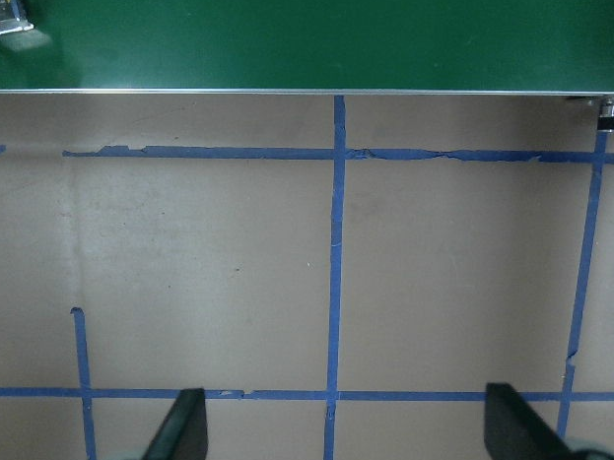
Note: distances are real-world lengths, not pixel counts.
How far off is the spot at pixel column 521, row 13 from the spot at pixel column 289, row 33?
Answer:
Around 168 millimetres.
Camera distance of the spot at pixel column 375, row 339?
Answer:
Around 446 millimetres.
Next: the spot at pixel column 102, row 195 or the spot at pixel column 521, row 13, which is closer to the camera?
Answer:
The spot at pixel column 521, row 13.
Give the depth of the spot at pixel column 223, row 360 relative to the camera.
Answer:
Around 451 millimetres.
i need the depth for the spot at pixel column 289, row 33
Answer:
Around 327 millimetres.
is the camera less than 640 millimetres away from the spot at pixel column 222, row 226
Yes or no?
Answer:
Yes.
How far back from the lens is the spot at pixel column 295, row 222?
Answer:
Around 424 millimetres.
